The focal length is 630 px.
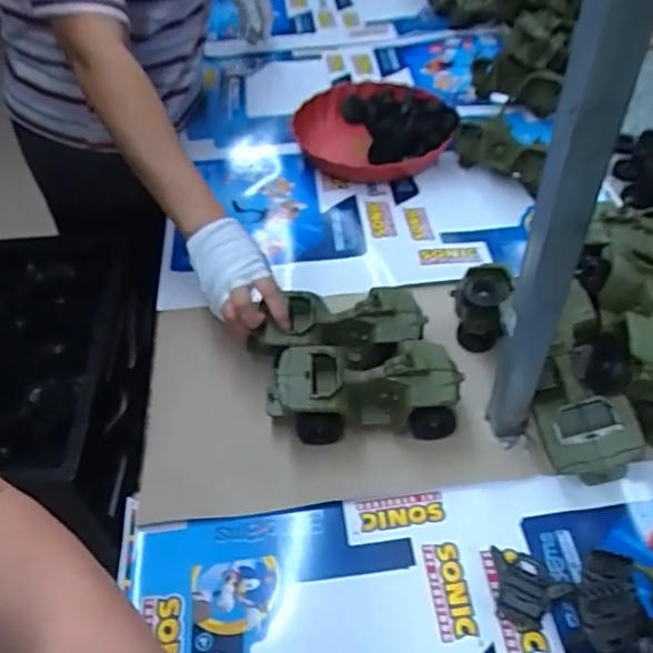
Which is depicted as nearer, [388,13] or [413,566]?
[413,566]

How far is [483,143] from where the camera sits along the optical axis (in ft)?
2.969

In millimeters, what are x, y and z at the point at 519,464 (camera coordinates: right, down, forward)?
(185, 133, 607)

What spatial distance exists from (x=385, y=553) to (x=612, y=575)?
0.186 meters

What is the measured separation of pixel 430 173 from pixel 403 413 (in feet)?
1.491

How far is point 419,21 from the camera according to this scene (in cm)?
131.5

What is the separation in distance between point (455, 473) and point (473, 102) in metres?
0.743

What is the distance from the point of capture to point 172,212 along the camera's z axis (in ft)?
2.223

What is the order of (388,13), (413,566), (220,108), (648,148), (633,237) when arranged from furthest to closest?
1. (388,13)
2. (220,108)
3. (648,148)
4. (633,237)
5. (413,566)

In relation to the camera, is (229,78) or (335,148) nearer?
(335,148)

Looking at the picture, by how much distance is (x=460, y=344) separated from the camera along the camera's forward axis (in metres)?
0.719

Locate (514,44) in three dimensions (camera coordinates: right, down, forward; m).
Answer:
(0.301, -0.450, 1.008)

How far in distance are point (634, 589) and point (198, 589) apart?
1.194 feet

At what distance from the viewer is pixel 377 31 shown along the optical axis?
1321 millimetres

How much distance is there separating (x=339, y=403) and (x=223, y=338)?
18.2cm

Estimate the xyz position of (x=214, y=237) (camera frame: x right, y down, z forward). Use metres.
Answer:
(-0.119, -0.095, 0.671)

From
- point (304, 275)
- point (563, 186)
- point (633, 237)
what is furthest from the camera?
point (304, 275)

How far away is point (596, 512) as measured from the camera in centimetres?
57.3

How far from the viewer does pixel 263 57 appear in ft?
3.933

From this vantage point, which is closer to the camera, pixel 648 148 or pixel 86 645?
pixel 86 645

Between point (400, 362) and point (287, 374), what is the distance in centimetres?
10.9

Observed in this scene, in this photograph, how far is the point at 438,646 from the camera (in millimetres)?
504

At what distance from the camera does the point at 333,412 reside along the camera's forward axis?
1.948 feet
